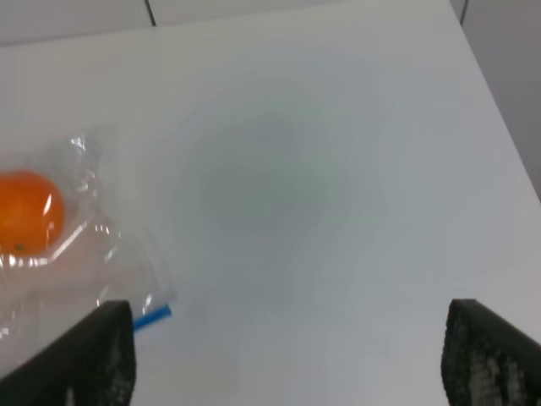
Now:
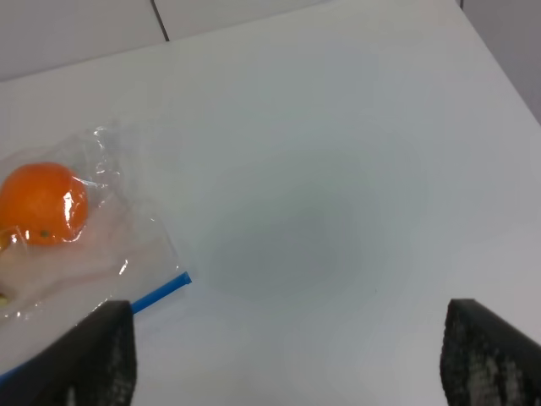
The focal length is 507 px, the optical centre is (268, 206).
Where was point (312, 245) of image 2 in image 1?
[298, 282]
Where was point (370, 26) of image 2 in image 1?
[370, 35]
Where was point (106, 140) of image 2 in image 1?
[84, 139]
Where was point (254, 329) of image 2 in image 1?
[235, 370]
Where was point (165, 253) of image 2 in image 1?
[146, 277]
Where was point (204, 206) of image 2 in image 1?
[188, 227]
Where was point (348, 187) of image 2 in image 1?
[337, 220]
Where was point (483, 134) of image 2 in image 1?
[474, 175]
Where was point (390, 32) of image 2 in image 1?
[389, 45]
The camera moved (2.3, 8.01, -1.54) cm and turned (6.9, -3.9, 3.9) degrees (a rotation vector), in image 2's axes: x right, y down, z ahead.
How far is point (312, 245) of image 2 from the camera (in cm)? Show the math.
Same point in image 1: (298, 282)
Lens distortion: small
With the camera's turn undone = (298, 282) rotated by (-6.9, 3.9, -3.9) degrees = (341, 343)
Shift in y = 343 - 245 = 98 px
Pixels from centre = 343 - 206 = 137 px
Depth = (focal length * move down - pixels from centre * move ahead) / shift = (507 * 8.01 - 137 * (-1.54)) / 98 = (4061.07 - (-210.98)) / 98 = 4272.05 / 98 = 43.6 cm
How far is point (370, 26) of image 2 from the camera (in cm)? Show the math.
Same point in image 1: (370, 35)
Lens distortion: small
With the camera's turn undone = (370, 35) rotated by (-6.9, 3.9, -3.9) degrees = (393, 91)
Shift in y = 91 - 26 = 65 px
Pixels from centre = 91 - 206 = -115 px
Depth = (focal length * move down - pixels from centre * move ahead) / shift = (507 * 8.01 - (-115) * (-1.54)) / 65 = (4061.07 - 177.1) / 65 = 3883.97 / 65 = 59.8 cm
